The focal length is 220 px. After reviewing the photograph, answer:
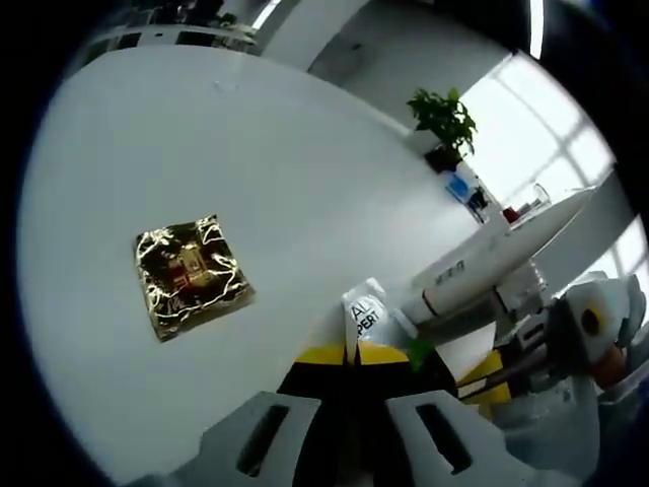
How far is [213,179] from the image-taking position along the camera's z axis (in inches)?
5.63

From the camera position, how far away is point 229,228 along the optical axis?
131 millimetres

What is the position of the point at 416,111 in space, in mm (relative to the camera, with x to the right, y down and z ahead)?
(314, -619, 777)

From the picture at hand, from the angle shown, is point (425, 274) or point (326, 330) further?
point (425, 274)

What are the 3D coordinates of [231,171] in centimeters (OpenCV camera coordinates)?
(-9.9, -6.8, 15.9)

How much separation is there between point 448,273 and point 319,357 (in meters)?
0.112

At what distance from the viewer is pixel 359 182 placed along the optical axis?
287 millimetres

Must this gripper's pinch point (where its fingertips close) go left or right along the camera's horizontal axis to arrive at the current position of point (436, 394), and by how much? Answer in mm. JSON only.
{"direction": "right", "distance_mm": 32}

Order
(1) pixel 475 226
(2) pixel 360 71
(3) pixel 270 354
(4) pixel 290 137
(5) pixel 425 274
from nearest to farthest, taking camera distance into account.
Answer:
(3) pixel 270 354 < (5) pixel 425 274 < (4) pixel 290 137 < (1) pixel 475 226 < (2) pixel 360 71

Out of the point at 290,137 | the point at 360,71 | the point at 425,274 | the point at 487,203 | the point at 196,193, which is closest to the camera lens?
the point at 196,193

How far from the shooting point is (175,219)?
107 mm

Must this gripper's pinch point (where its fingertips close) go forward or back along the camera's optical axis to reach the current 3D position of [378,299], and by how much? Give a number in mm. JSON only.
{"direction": "forward", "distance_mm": 42}

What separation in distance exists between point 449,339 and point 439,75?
2.748 meters

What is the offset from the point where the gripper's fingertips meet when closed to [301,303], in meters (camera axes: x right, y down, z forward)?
(-0.026, -0.016, 0.009)

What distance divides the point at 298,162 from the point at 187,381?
22.9cm

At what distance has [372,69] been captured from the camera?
2027mm

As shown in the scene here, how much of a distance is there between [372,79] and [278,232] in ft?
9.582

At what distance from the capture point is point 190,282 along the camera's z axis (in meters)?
0.095

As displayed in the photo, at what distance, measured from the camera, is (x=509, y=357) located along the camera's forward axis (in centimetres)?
13.5

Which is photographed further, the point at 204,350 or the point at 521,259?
the point at 521,259

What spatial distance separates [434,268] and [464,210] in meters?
0.710

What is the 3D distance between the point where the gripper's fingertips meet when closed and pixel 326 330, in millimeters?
13

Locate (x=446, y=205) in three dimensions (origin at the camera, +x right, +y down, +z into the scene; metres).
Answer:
(0.296, -0.131, 0.574)

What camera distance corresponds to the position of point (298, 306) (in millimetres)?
130

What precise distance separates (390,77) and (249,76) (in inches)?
98.21

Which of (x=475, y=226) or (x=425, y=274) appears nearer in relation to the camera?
(x=425, y=274)

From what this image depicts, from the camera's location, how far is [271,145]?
21.6 centimetres
